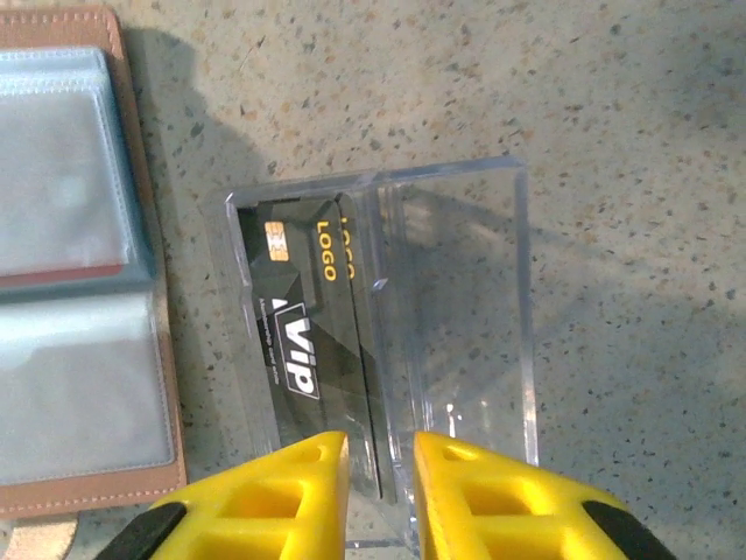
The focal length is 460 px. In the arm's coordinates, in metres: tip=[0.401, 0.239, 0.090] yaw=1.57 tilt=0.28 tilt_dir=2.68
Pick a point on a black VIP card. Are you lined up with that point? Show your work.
Black VIP card: pixel (294, 244)
Spot straight below the gripper: (353, 336)
Error right in the image ≈ -0.017 m
Error up in the image ≈ 0.039 m
Image right, in the arm's axes = (cos(yaw), sin(yaw)) = (cos(1.57), sin(1.57)) = (0.001, 1.000)
Image up, in the arm's axes = (-sin(yaw), cos(yaw)) = (-1.000, 0.001)
Move = error right × image right + error up × image up = -0.017 × (0.001, 1.000) + 0.039 × (-1.000, 0.001) = (-0.039, -0.017) m
Goal = tip + move = (0.401, 0.239) + (-0.039, -0.017) = (0.362, 0.222) m
Distance to move = √((-0.039)² + (-0.017)²) = 0.043 m
Lined up (within 0.02 m)? 0.043 ≥ 0.02, so no
